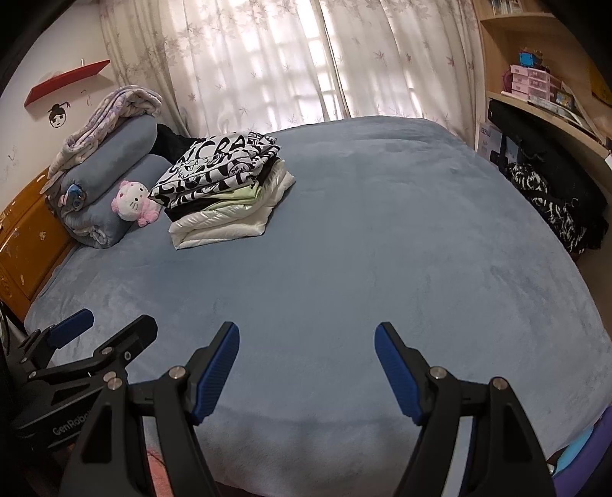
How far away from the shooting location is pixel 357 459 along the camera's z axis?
0.622 feet

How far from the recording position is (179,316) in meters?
0.397

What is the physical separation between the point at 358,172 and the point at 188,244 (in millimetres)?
525

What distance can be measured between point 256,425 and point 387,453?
6.38 inches

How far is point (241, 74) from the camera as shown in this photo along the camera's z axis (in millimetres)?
1018

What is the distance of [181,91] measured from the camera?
40.99 inches

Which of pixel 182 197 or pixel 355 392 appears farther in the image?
pixel 182 197

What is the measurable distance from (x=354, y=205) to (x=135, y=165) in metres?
1.045

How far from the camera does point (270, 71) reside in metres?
1.015

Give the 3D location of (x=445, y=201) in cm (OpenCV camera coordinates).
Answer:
(34.0, -15.1, 49.2)

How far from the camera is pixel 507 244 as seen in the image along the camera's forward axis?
1.163 feet

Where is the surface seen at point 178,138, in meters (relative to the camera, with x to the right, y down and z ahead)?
(-0.808, -0.782, 1.154)

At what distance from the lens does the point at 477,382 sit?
0.700ft

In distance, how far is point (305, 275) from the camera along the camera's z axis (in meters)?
0.409

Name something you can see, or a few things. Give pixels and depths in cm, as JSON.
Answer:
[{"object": "bed", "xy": [344, 267], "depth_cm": 40.4}]

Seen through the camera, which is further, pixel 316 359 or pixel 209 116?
pixel 209 116

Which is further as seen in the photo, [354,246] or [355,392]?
[354,246]

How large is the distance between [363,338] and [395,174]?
51.4 centimetres
